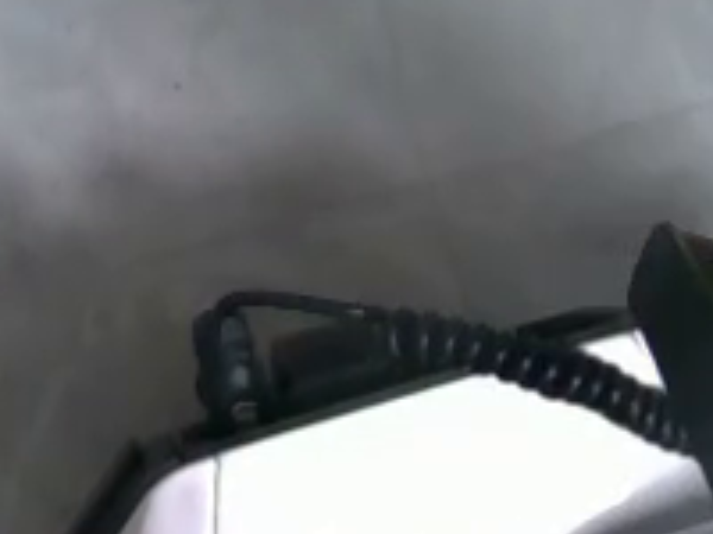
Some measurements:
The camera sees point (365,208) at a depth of 0.726 m.
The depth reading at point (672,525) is 0.515 m.
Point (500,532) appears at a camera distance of 0.493 m.
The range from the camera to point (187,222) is 0.699 m.
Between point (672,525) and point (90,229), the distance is 0.360 m.
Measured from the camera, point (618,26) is 0.760 m away.
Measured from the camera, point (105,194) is 0.686 m away.
